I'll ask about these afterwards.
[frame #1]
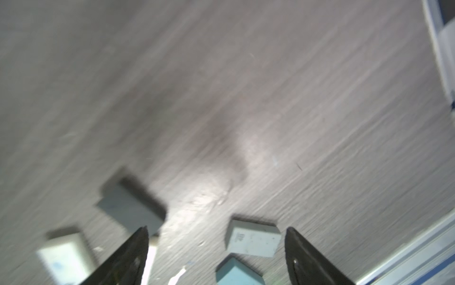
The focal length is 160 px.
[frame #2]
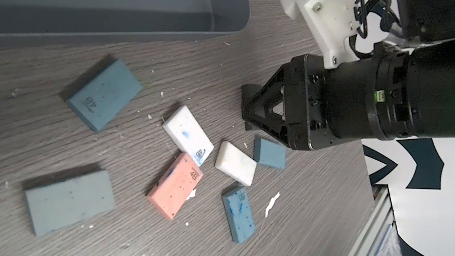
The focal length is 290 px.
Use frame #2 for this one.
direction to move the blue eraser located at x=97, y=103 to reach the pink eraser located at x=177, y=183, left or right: right
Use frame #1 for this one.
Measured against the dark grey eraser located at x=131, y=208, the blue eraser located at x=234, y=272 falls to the right in the image.
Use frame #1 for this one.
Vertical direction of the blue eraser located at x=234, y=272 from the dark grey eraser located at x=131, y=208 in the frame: down
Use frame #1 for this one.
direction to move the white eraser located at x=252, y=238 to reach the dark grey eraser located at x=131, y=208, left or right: left
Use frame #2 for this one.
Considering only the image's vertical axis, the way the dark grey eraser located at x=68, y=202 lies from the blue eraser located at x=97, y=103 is down.
